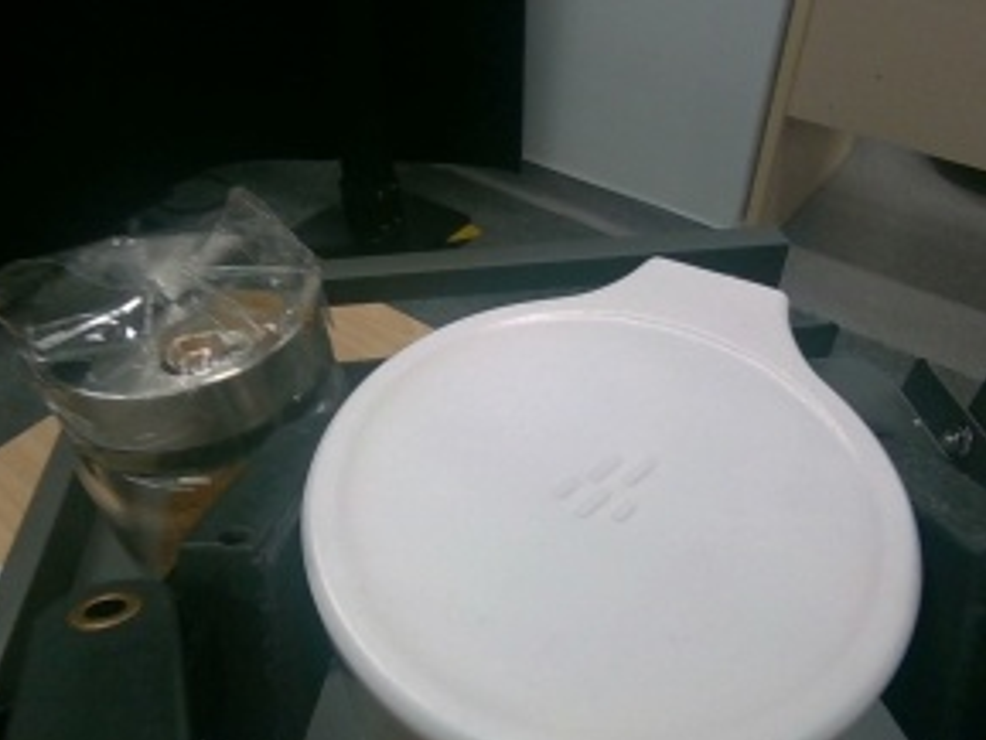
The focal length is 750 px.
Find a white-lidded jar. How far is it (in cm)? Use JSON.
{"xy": [612, 547], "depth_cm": 7.5}
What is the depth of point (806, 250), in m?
1.689
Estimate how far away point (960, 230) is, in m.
1.721
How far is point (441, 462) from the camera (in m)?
0.082
